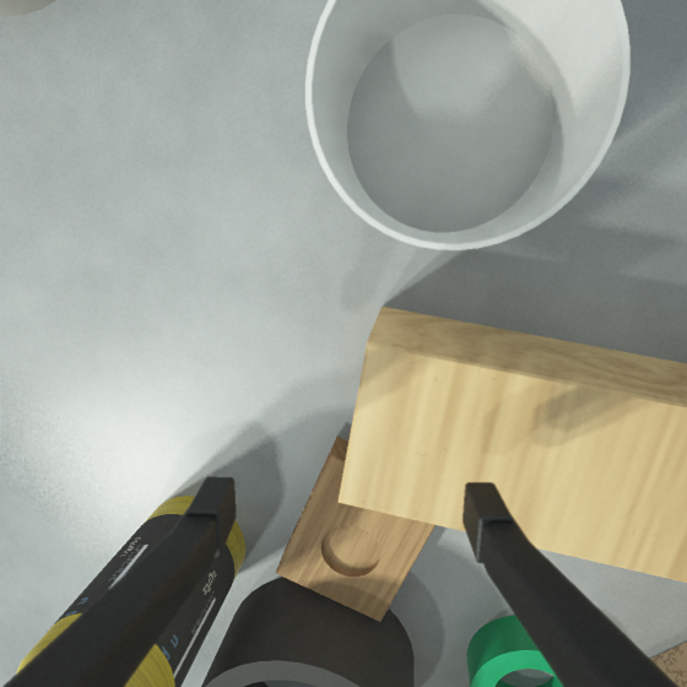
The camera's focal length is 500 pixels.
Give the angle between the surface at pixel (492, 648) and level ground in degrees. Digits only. 90
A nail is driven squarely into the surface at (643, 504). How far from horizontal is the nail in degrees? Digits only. 90
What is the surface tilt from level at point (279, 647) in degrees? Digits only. 90
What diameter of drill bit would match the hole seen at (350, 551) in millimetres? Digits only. 26
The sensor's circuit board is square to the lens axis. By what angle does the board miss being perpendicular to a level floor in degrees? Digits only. 73
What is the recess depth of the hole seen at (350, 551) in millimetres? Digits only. 4
